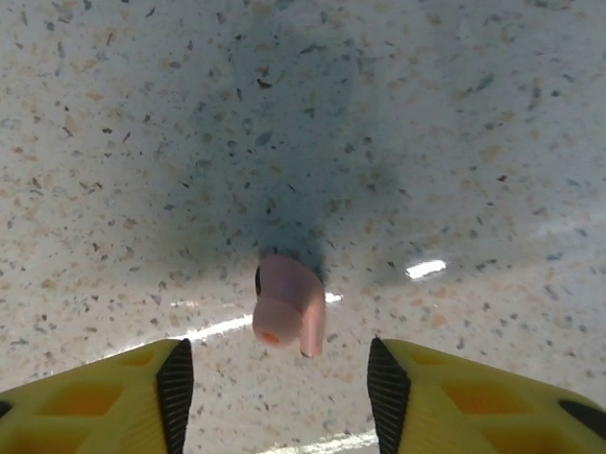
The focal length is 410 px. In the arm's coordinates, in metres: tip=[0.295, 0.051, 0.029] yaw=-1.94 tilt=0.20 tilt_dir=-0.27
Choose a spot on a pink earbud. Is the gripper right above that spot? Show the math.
Pink earbud: at (290, 309)
Where the gripper would land: (280, 350)
Gap right in the image ≈ 0.002 m
Gap up in the image ≈ 0.009 m
Image right, in the arm's axes = (cos(yaw), sin(yaw)) = (cos(-1.94), sin(-1.94)) = (-0.361, -0.933)
Image up, in the arm's axes = (-sin(yaw), cos(yaw)) = (0.933, -0.361)
Move = gap right × image right + gap up × image up = 0.002 × (-0.361, -0.933) + 0.009 × (0.933, -0.361) = (0.008, -0.005) m
New position = tip + move = (0.295, 0.051) + (0.008, -0.005) = (0.303, 0.046) m
Distance to move = √(0.008² + (-0.005)²) = 0.009 m
Lined up (within 0.02 m)? 0.009 < 0.02, so yes
